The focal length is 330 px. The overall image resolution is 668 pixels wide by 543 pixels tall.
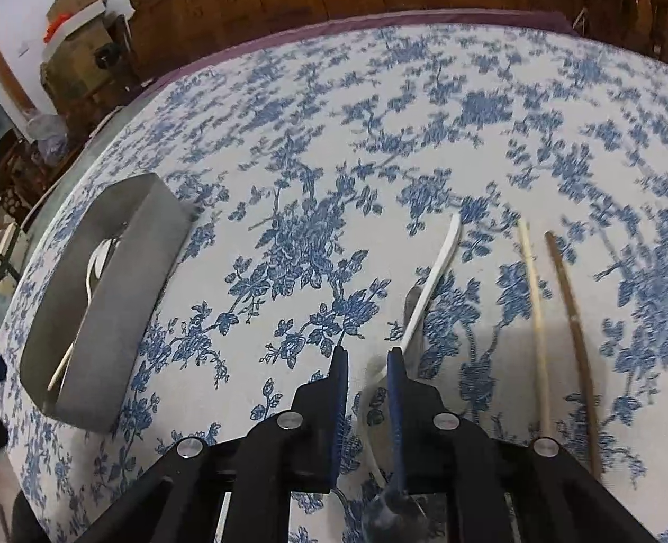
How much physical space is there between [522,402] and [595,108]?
0.921ft

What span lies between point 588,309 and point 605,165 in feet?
0.418

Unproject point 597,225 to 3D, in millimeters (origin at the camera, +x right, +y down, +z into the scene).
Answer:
(161, -30, 151)

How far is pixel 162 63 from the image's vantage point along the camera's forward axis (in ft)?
4.343

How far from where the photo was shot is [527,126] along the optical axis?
0.692ft

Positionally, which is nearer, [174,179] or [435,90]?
[435,90]

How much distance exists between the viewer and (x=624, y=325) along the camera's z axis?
0.386 ft

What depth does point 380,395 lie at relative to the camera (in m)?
0.146

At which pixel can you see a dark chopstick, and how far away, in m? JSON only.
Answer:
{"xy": [574, 327], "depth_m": 0.128}

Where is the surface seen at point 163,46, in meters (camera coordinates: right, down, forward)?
(-0.933, -1.173, 1.241)

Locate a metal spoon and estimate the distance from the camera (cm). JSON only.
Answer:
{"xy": [396, 525], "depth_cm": 10.5}

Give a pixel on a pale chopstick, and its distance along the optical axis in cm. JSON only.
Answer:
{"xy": [536, 323], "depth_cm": 13.6}

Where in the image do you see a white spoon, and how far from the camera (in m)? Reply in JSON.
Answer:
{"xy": [440, 270], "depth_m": 0.169}

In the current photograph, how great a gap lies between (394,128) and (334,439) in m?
0.245

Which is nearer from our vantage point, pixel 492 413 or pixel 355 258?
pixel 492 413

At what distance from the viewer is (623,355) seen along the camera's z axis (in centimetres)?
11.1

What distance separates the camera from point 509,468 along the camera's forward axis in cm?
6.1

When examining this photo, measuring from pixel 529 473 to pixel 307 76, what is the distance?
0.443 m

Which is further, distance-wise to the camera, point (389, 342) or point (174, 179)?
point (174, 179)

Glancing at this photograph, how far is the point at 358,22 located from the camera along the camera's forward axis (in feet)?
2.672

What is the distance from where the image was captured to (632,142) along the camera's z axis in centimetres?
17.2
